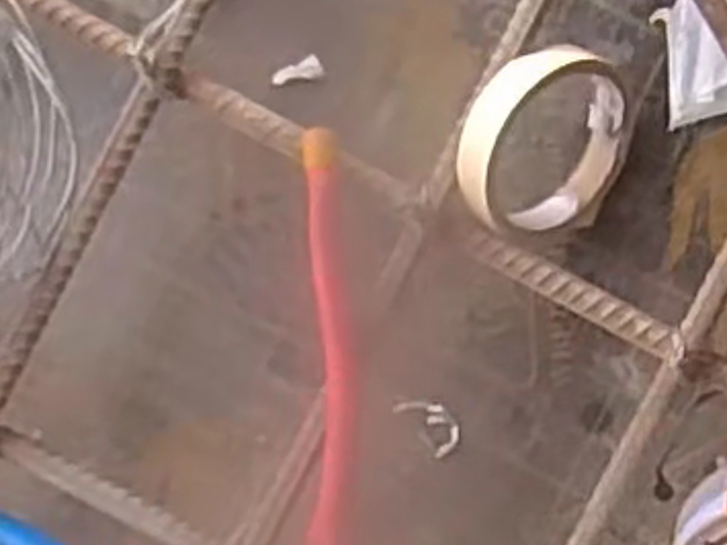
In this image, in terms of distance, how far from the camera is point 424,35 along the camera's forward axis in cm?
60.1

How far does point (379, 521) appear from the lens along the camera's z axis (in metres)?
0.616

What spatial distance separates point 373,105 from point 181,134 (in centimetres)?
9.1

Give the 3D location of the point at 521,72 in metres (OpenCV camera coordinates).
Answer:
(0.065, -0.084, 0.520)

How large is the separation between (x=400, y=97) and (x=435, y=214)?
0.312 ft

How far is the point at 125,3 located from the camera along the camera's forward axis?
653 mm

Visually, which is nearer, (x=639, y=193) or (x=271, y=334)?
(x=639, y=193)

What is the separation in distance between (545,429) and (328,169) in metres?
0.162

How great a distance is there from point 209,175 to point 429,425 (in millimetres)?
160

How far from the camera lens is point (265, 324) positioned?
2.098 feet

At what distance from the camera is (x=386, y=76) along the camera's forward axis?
2.009 feet

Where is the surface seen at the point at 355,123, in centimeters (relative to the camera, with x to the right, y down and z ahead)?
(-0.3, -7.2, 61.8)

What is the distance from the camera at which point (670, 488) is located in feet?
1.906

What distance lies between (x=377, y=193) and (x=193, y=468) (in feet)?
0.572

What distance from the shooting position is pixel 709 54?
0.496 m

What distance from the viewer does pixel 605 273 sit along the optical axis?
22.99 inches

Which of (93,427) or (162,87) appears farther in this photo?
(93,427)

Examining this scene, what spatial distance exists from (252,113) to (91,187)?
2.90 inches

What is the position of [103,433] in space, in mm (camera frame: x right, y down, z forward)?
(-117, 74, 654)

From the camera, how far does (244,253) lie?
637 millimetres
